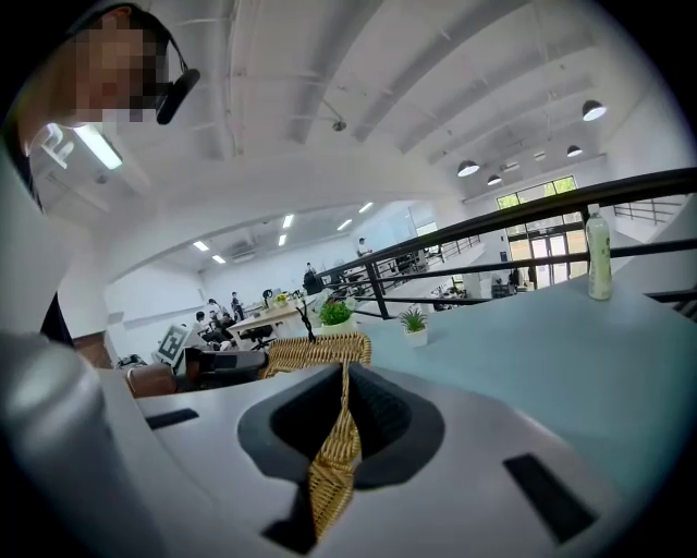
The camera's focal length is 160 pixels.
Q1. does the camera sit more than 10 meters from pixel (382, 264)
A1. Nope.

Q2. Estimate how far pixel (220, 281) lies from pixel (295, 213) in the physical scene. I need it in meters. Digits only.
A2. 3.54

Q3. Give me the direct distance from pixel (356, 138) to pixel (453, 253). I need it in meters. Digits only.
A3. 4.58

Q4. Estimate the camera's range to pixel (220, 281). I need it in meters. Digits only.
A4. 4.20

